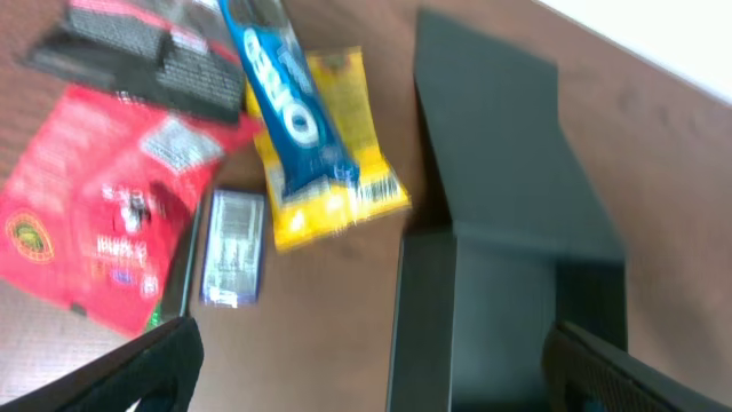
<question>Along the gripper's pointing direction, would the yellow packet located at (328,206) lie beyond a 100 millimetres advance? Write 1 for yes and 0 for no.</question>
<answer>1</answer>
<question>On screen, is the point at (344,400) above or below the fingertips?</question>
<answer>The point at (344,400) appears below the fingertips in the photo.</answer>
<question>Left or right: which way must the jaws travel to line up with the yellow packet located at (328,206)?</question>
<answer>Easy: left.</answer>
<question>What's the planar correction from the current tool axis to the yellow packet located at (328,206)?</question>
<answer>Go 30 millimetres to the left and 51 millimetres down.</answer>
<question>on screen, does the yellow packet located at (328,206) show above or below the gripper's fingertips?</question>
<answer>In the image, the yellow packet located at (328,206) is above the gripper's fingertips.</answer>
